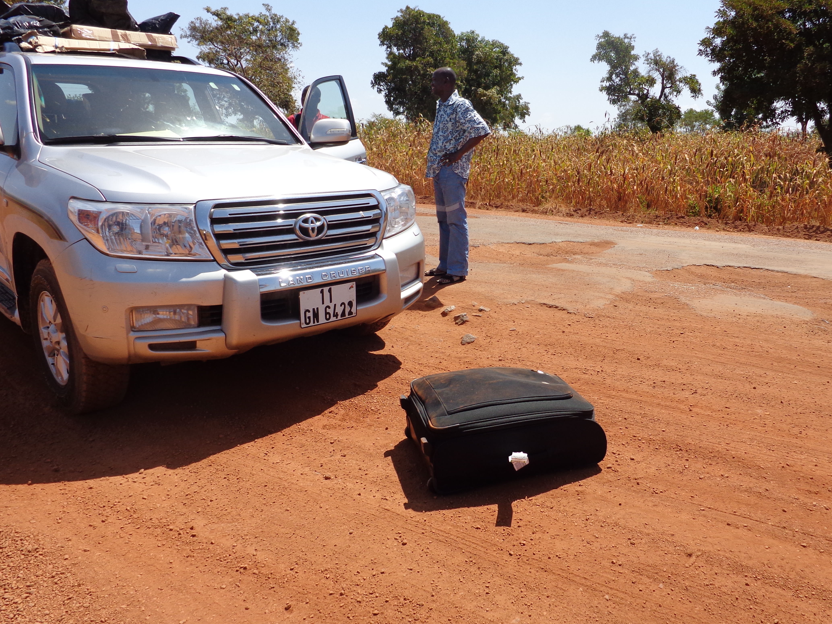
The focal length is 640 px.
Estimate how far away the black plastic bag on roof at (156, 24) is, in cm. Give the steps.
Opposite edges: (139, 29), (180, 16)
Physical size ≈ 40.7 cm
Size in pixels = √((180 - 139)² + (29 - 16)²) = 43 px
Distance from the camera = focal length × physical size / size in pixels = 640 × 40.7 / 43 = 605.8 cm
